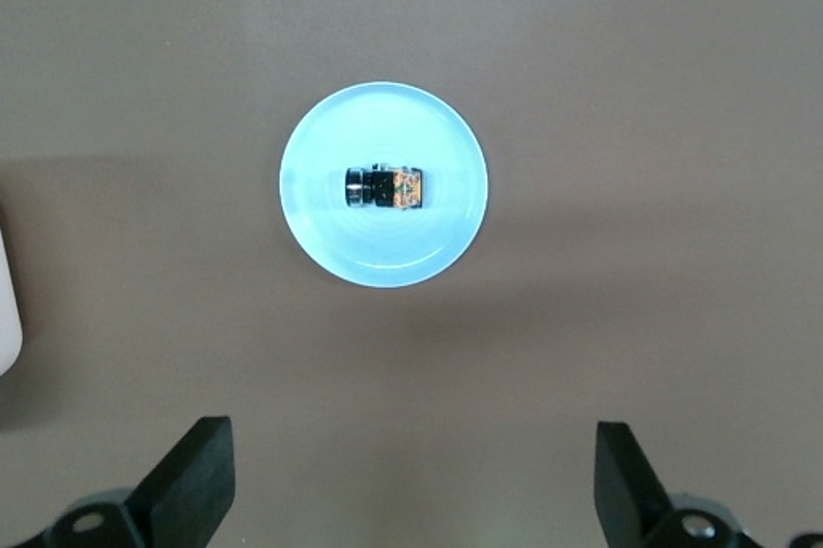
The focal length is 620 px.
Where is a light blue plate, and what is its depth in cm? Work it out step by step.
Location: (377, 122)
Edge pixels: (280, 184), (486, 184)
Apparent size = 486 - 280 = 206 px
Actual size ≈ 18.4 cm
Depth = focal length * actual size / apparent size = 620 * 18.4 / 206 = 55.4 cm
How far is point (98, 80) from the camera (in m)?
0.55
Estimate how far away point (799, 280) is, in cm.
59.9
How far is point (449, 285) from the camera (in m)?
0.59
